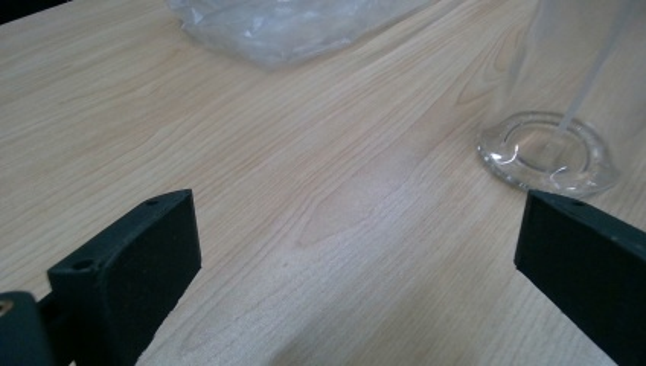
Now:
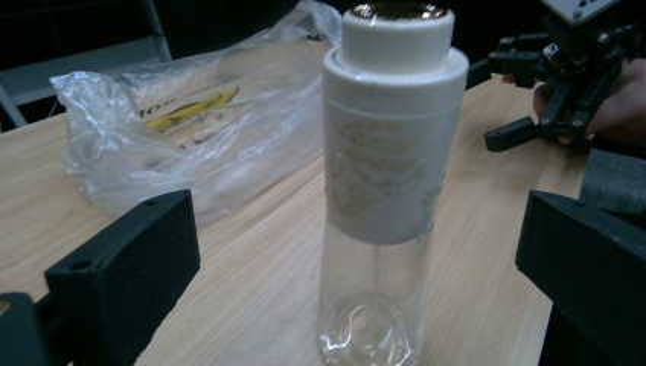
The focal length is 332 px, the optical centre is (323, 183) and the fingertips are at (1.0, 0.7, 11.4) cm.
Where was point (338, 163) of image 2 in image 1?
out of view
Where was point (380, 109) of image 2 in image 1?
out of view
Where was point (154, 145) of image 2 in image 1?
out of view
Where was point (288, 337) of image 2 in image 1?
[442, 154]
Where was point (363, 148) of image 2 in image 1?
out of view
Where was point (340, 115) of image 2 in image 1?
out of view
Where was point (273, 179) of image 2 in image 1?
[395, 14]
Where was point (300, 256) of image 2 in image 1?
[441, 85]
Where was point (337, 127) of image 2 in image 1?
out of view
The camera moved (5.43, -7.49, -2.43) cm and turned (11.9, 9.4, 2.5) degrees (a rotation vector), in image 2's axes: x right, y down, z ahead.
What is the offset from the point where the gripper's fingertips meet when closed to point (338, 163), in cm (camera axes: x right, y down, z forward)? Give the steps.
Same point in image 1: out of view, so can't triangulate
Depth ≈ 10.9 cm
Right of the camera = (x - centre x) · depth / focal length = (338 - 323) · 10.9 / 332 = 0.5 cm
Down from the camera = (y - centre y) · depth / focal length = (163 - 183) · 10.9 / 332 = -0.7 cm
Offset = (right, down, depth) - fingertips = (0.5, -0.7, 10.9) - (1.0, 0.7, 11.4) = (-0.5, -1.4, -0.5) cm
Between the fingers? maybe
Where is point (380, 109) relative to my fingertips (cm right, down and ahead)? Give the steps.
Same point in image 1: out of view, so can't triangulate
Depth ≈ 9.0 cm
Right of the camera = (x - centre x) · depth / focal length = (380 - 323) · 9.0 / 332 = 1.5 cm
Down from the camera = (y - centre y) · depth / focal length = (109 - 183) · 9.0 / 332 = -2.0 cm
Offset = (right, down, depth) - fingertips = (1.5, -2.0, 9.0) - (1.0, 0.7, 11.4) = (0.5, -2.7, -2.4) cm
Between the fingers? no
